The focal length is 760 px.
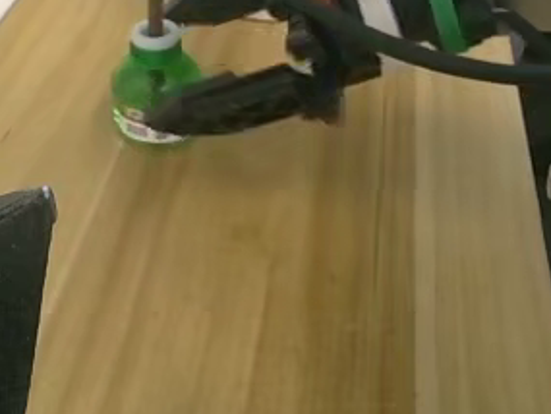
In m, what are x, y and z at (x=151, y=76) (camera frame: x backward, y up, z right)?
(-0.350, 0.061, -0.058)

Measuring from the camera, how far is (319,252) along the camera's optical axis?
322 mm

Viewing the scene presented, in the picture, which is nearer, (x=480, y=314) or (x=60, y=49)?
(x=480, y=314)

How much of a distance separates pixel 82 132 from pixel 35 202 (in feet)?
0.93

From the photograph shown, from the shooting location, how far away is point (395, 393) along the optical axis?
10.87 inches

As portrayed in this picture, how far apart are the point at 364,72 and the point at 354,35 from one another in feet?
0.10

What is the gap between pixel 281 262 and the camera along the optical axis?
0.32m

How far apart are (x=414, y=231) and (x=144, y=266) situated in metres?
0.12

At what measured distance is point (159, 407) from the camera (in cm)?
26.7

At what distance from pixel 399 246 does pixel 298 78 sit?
0.08 meters

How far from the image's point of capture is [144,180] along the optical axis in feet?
1.14

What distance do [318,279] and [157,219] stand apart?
0.07 meters

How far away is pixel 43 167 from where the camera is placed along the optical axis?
1.157 feet

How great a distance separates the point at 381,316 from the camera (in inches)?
11.81

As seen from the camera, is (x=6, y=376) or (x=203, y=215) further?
(x=203, y=215)

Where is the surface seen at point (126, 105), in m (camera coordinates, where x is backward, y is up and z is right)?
(-0.360, 0.049, -0.071)

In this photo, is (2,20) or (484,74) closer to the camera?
(484,74)

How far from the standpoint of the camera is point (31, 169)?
1.152 ft

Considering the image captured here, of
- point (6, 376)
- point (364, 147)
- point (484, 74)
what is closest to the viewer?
point (6, 376)

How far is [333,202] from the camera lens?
34.3cm

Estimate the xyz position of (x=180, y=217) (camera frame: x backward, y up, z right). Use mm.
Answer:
(-332, -4, -42)

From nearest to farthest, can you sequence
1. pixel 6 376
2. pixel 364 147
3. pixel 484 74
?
pixel 6 376, pixel 484 74, pixel 364 147

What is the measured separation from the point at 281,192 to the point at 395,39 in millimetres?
105
